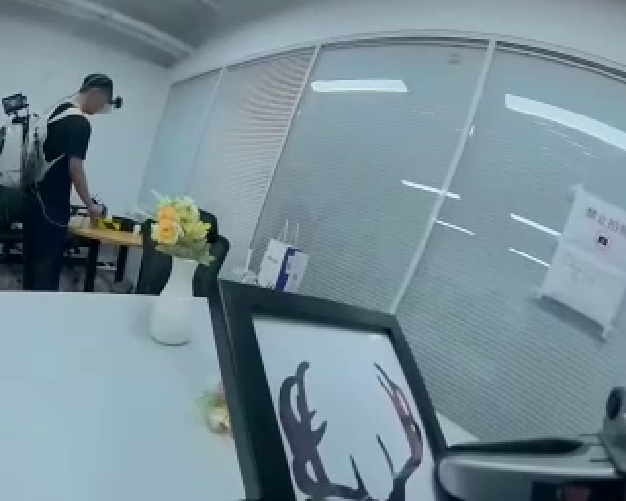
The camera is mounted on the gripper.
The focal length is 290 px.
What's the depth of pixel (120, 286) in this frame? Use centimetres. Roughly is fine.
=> 231
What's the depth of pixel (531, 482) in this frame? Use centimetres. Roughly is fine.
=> 11
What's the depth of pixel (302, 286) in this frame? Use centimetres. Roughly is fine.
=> 174
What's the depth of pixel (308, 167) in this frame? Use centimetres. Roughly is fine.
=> 190
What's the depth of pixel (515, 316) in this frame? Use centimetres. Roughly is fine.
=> 109
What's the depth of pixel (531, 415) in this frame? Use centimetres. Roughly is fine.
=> 94
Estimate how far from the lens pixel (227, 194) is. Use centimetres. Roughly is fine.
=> 236
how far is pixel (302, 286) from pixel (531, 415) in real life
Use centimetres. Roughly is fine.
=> 132
